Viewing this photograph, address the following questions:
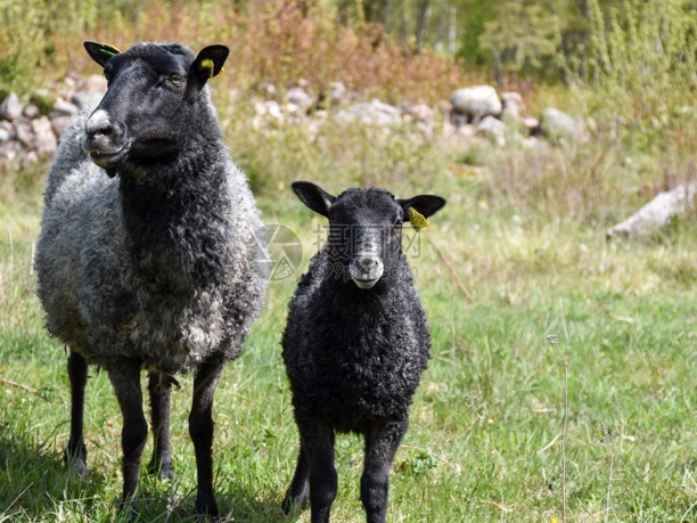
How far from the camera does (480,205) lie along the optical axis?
10.4m

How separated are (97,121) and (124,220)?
594 mm

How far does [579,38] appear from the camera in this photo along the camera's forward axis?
32997 mm

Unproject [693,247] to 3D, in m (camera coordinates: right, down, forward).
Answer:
(3.66, -0.15, 8.62)

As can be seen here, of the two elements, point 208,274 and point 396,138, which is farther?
point 396,138

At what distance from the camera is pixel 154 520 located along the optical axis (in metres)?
3.31

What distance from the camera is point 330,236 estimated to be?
3.31m

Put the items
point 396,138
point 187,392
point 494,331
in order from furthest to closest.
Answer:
point 396,138
point 494,331
point 187,392

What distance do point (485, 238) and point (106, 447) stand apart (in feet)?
18.1

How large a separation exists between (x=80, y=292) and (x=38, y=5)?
551 inches

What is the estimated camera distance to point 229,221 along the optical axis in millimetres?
3507

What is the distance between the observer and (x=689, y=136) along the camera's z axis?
1089cm

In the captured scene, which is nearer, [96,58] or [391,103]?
[96,58]

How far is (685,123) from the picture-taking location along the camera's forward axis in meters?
11.3

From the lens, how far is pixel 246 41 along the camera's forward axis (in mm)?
13061

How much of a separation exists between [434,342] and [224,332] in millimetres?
2487

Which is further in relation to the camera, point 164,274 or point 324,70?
point 324,70

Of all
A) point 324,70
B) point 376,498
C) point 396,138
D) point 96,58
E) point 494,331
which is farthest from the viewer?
point 324,70

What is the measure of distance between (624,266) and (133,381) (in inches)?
221

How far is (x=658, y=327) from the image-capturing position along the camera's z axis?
6.17m

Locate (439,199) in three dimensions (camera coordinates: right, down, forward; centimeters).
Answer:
(38, -26, 336)

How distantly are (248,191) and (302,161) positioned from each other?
6715 mm

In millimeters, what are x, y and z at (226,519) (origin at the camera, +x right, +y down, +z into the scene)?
(-515, 1082, 3381)
